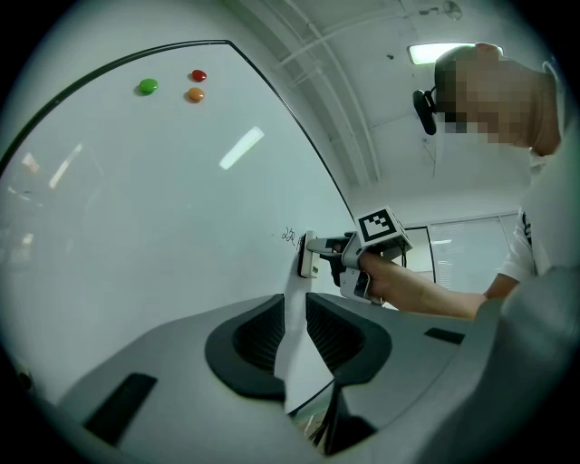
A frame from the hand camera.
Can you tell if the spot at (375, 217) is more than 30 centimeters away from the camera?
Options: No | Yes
No
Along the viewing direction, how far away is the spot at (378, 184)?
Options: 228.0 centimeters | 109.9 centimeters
228.0 centimeters
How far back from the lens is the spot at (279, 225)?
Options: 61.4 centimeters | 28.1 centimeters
28.1 centimeters
